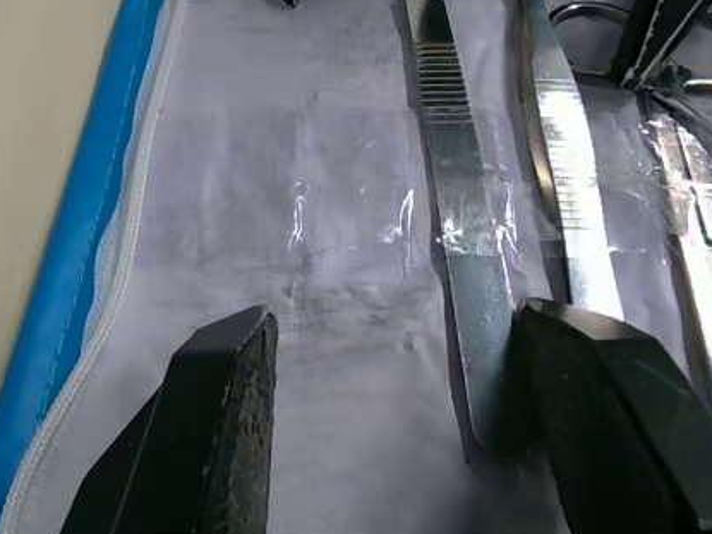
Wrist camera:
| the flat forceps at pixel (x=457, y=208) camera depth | 119 mm |
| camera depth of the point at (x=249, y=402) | 75 mm |
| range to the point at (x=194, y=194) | 127 mm |
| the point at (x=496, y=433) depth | 100 mm |
